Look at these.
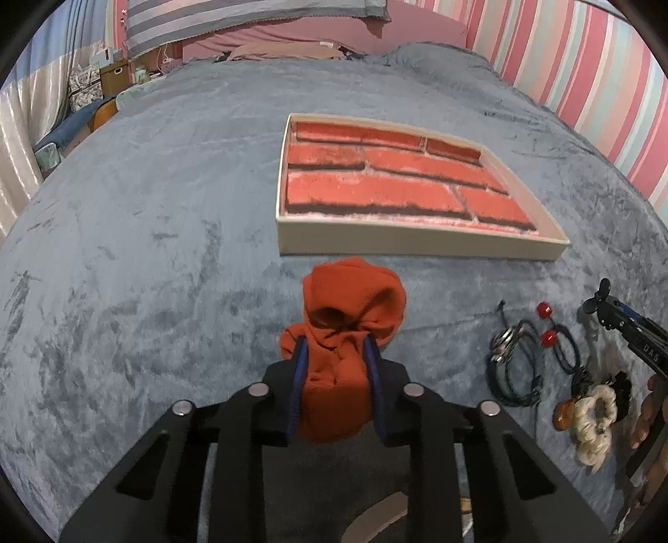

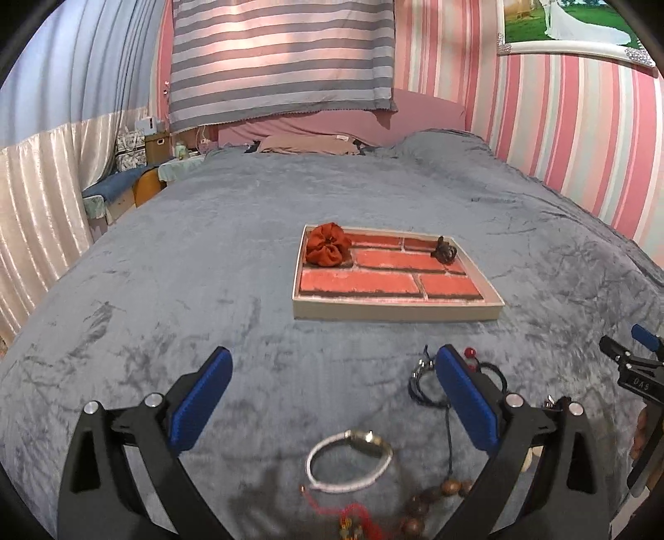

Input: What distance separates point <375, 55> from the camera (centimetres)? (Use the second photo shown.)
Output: Roughly 133.1 centimeters from the viewpoint.
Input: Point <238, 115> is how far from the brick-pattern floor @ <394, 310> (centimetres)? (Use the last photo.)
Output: Around 186.8 centimeters, point to point.
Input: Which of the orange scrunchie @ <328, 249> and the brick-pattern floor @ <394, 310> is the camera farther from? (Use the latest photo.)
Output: The orange scrunchie is more distant.
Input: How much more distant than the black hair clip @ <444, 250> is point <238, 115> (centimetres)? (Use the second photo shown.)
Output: 104.3 centimeters.
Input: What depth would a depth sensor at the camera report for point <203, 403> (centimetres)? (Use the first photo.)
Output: Depth: 11.8 centimeters.
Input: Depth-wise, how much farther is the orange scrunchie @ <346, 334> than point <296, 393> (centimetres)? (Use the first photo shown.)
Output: Approximately 3.1 centimeters.
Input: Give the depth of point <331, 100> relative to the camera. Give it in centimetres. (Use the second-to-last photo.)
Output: 46.4 centimeters from the camera.
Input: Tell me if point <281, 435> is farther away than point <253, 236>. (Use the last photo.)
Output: No
